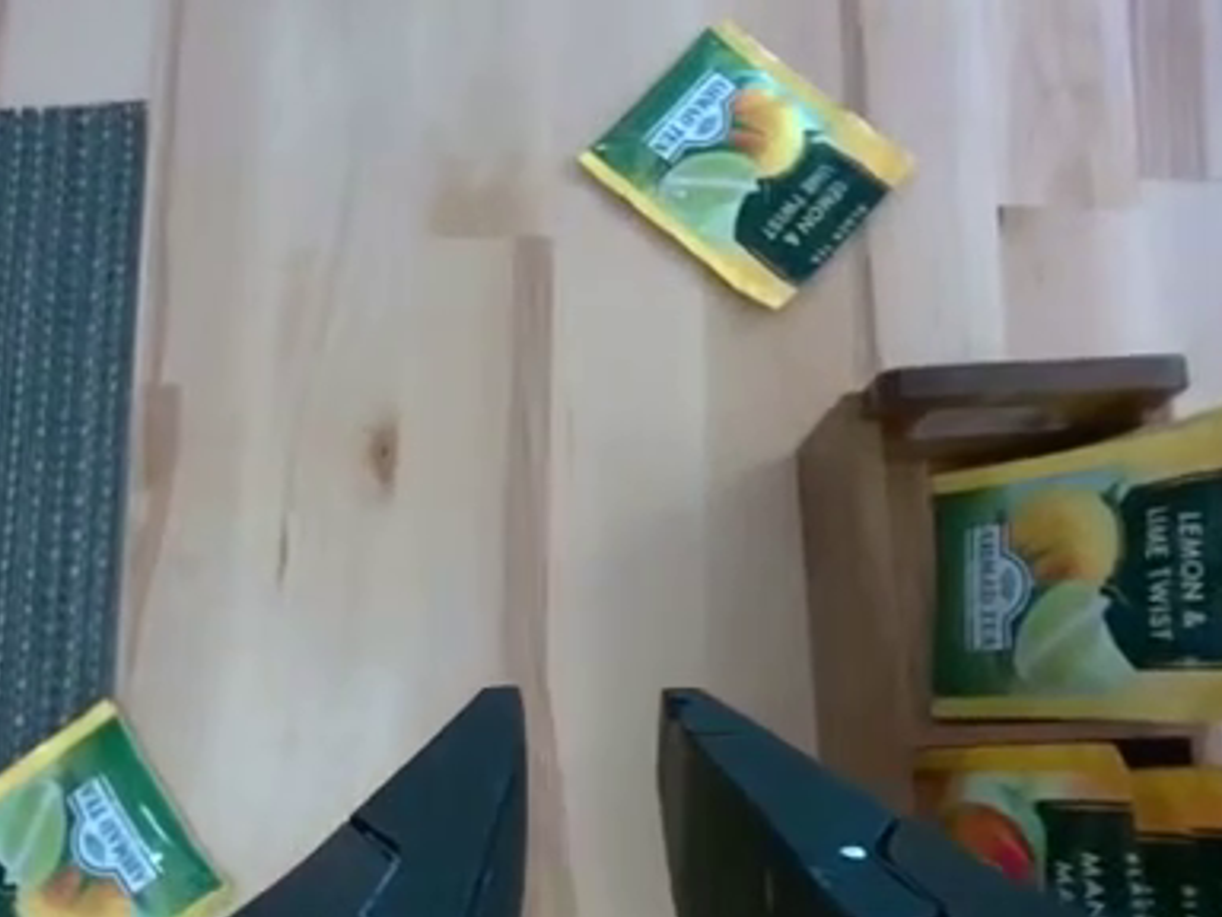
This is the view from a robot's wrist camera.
What's the range from the camera to the yellow-green lemon tea sachet at pixel (743,160)? Tell me briefly. -> I'd say 306 millimeters.
To pick up the yellow-green lemon tea sachet at pixel (743,160), how wide is it across? Tell me briefly. -> Approximately 75 millimeters.
